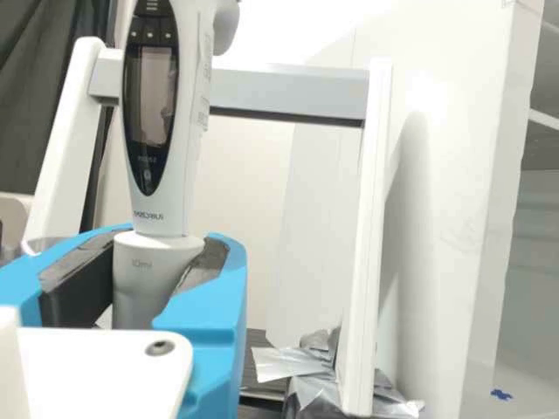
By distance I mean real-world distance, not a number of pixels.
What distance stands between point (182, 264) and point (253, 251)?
1003mm

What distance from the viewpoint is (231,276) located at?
0.337 ft

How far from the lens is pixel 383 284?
1.214ft

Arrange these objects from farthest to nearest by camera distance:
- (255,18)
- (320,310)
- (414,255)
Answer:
(255,18) > (320,310) > (414,255)

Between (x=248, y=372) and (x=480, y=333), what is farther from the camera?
(x=248, y=372)

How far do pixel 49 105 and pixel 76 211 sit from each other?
2.797ft

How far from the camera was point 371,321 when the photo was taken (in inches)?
11.09

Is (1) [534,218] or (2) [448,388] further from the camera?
(1) [534,218]

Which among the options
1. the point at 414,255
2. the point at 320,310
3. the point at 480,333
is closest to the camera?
the point at 480,333

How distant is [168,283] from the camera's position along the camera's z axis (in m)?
0.113

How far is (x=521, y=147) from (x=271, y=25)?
3.071 feet

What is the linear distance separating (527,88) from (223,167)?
3.011 feet

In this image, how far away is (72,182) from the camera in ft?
1.091

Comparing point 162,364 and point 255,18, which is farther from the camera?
point 255,18

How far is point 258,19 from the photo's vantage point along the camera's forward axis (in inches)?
42.52

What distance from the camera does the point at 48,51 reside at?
100.8 cm

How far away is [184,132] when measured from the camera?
0.106 metres

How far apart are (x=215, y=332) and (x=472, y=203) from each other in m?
0.268

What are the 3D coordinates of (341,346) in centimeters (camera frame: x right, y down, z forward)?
(4.7, 11.1, 30.6)

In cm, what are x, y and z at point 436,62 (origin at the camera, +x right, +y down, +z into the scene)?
(13.6, -13.0, 34.1)

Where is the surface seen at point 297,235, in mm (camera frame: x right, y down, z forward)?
(20, 37, 541)

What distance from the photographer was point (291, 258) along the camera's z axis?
54.7cm

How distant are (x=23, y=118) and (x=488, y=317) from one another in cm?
112.3
